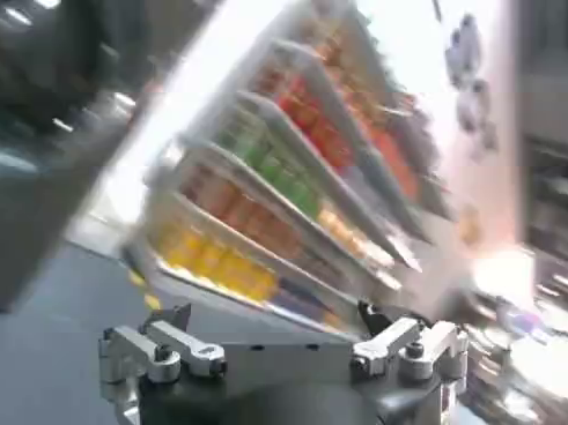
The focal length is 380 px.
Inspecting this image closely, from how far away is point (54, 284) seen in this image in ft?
4.09

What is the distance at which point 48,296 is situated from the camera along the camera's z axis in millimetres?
1162

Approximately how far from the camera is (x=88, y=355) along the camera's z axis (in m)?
1.04

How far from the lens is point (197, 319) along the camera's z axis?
1898 mm
